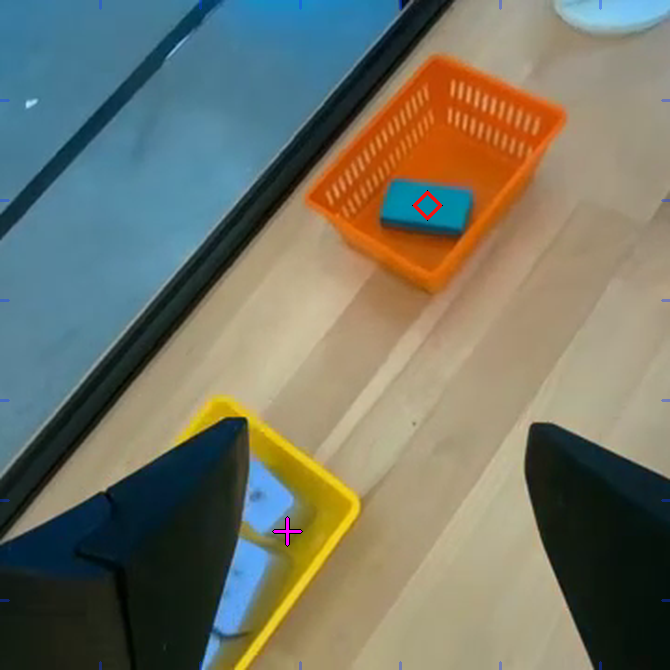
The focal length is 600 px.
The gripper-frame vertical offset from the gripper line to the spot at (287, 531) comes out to 6.8 inches down.
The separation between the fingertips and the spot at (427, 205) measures 13.6 inches.
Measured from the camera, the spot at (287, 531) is 14.0 inches away.
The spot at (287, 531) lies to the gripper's left.
